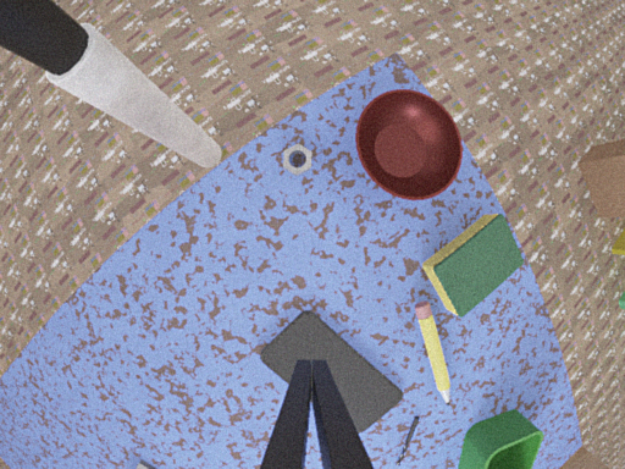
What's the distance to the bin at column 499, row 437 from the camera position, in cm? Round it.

27 cm

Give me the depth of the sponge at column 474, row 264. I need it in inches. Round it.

11 in

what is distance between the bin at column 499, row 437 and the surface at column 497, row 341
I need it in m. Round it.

0.13 m

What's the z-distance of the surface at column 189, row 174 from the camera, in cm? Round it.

94 cm

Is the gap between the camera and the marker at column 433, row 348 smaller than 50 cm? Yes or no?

yes

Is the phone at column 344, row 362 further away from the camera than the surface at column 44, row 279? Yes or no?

no

